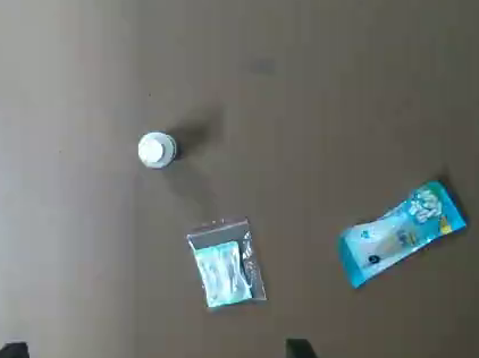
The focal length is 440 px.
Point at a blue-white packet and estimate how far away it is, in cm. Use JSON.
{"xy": [371, 246], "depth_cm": 60.9}
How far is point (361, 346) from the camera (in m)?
0.636
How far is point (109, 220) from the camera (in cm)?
64.3
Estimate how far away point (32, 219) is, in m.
0.651
